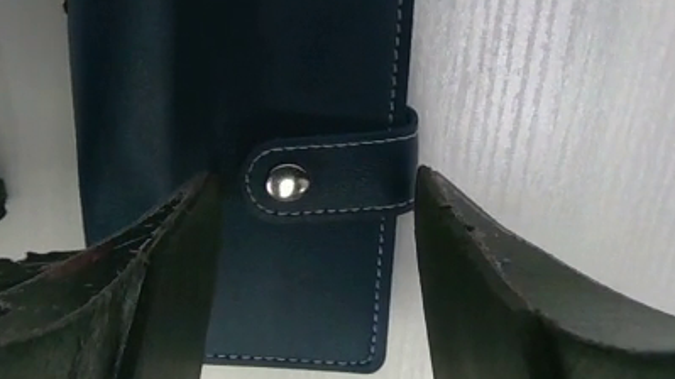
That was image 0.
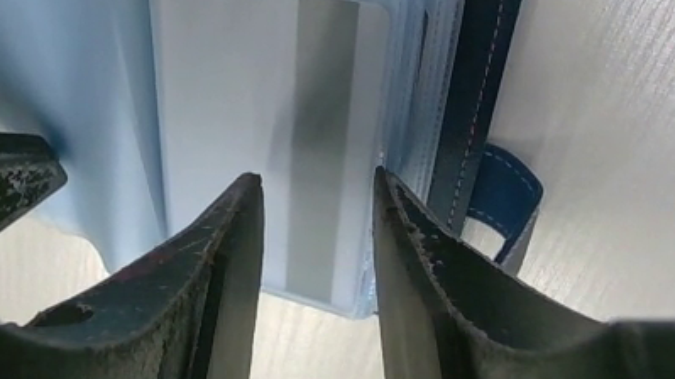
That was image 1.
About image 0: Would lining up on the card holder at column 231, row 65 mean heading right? no
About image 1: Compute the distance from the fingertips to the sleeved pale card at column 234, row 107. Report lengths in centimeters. 2.9 cm
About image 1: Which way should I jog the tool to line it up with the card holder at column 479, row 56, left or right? right
